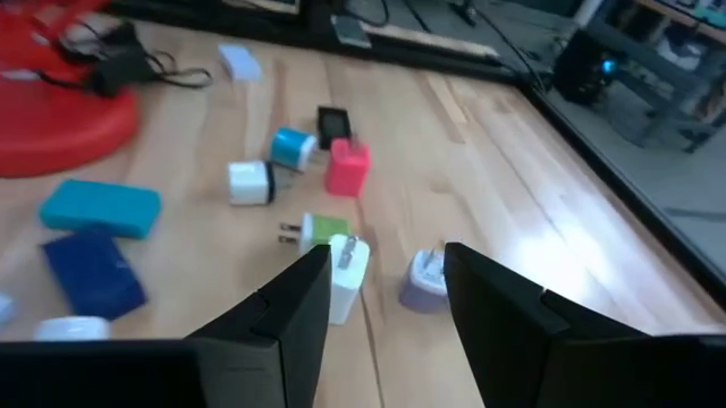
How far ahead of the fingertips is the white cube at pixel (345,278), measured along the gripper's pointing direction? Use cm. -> The white cube at pixel (345,278): 9.5 centimetres.
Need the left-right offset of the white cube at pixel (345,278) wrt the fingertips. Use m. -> Should be 0.021 metres left.
